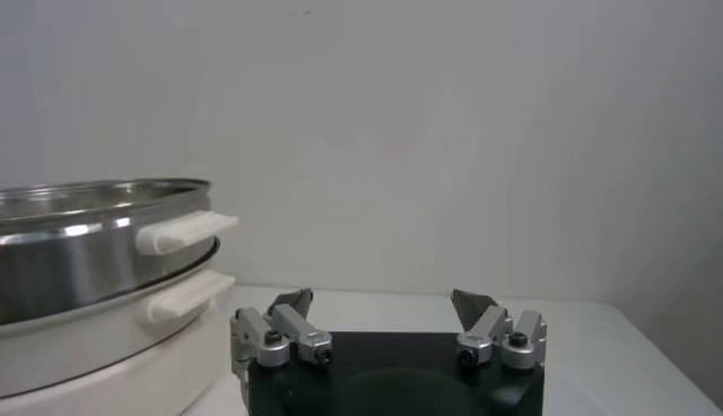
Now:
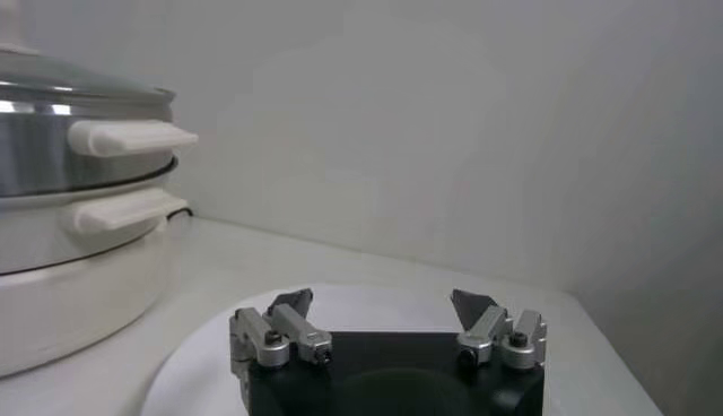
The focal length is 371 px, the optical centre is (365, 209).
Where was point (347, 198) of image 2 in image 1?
[373, 244]
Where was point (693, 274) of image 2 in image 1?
out of view
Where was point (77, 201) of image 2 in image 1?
[146, 296]
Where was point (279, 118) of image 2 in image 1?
[299, 180]
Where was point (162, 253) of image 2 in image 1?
[216, 328]
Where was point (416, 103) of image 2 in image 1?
[423, 146]
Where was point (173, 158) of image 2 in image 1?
[215, 240]
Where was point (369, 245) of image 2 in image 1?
[402, 286]
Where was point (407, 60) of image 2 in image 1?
[408, 110]
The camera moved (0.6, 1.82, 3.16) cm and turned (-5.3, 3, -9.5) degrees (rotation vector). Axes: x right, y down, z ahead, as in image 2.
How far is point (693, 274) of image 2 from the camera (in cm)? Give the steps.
Same point in image 1: out of view, so can't triangulate
Depth: about 54.0 cm
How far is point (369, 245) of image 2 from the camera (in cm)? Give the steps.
Same point in image 1: (402, 286)
Lens distortion: small
With the camera's turn undone = (402, 286) rotated by (5.3, -3, 9.5) degrees = (372, 254)
Shift in y = 254 - 245 = 9 px, too small to triangulate
Depth: about 61.3 cm
